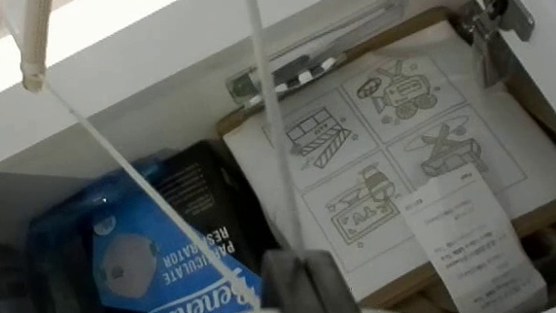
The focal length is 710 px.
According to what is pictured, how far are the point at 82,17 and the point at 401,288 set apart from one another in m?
0.63

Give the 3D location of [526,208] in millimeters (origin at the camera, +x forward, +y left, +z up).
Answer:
(492, -158, -35)

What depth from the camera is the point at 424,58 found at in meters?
0.56

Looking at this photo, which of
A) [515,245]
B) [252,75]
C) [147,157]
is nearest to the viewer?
[515,245]

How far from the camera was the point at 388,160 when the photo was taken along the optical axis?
51.7 centimetres

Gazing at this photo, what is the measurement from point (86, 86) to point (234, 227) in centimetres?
15.3

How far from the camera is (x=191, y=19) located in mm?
517

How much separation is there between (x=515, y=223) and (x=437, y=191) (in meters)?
0.05

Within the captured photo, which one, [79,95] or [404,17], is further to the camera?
[404,17]

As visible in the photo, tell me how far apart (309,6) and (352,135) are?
0.10m

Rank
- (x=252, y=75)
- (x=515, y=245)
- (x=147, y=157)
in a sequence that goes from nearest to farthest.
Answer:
1. (x=515, y=245)
2. (x=252, y=75)
3. (x=147, y=157)

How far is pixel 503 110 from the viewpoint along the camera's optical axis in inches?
20.73

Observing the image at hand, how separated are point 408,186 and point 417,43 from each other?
12.2 centimetres

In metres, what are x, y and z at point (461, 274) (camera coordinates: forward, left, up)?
(0.474, -0.115, -0.076)

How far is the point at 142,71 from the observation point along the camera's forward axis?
506mm

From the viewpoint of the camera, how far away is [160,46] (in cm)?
51.2

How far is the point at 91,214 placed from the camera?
0.58m

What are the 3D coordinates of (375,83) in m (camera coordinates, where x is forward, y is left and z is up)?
(0.553, -0.070, 0.053)

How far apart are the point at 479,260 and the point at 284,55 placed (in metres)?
0.19

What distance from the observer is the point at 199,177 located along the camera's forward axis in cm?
56.7

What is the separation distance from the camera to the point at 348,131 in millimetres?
535

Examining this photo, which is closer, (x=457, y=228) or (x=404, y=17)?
(x=457, y=228)

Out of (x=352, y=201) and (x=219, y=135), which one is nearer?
(x=352, y=201)
